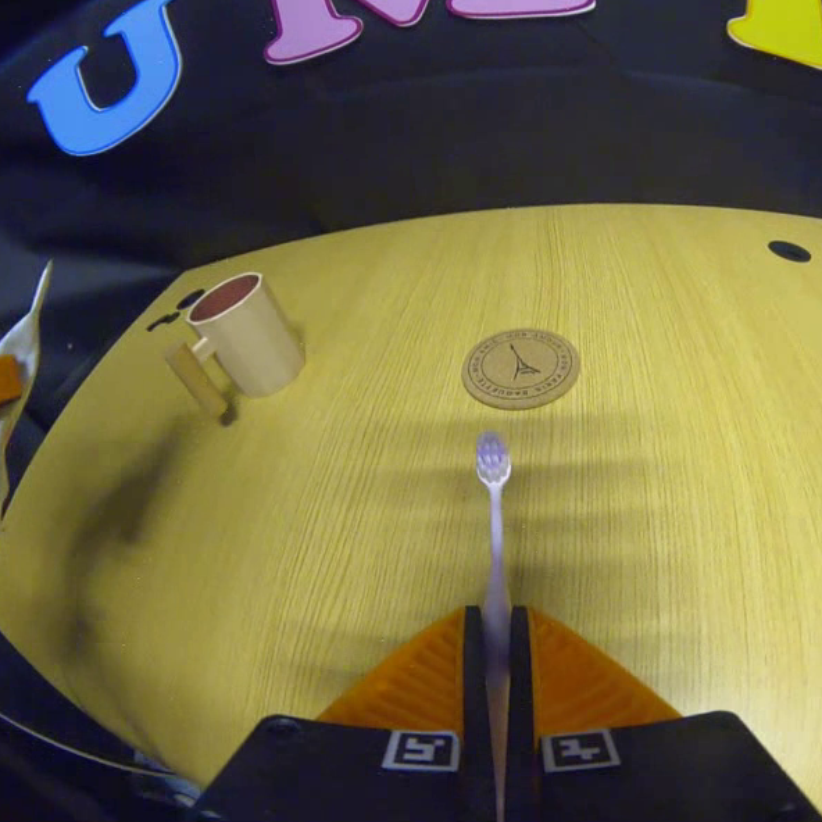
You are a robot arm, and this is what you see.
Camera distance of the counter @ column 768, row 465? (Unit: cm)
24.0 cm or so.
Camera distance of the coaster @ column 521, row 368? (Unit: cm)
33.5 cm or so.
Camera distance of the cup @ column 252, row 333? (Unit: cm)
32.3 cm or so.
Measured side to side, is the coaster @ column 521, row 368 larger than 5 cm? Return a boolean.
true
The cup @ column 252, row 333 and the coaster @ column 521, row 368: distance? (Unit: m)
About 0.219 m, straight-line.
